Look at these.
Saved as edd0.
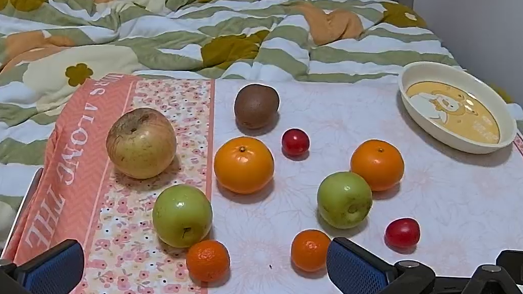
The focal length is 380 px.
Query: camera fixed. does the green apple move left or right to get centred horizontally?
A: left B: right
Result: B: right
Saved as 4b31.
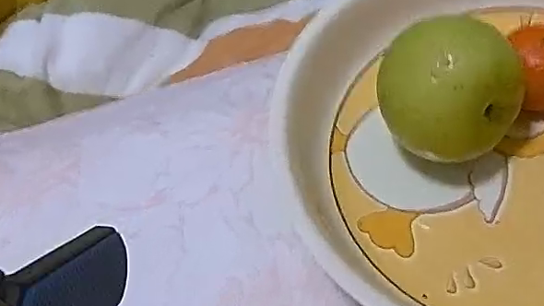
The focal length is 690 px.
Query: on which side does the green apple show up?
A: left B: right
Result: B: right
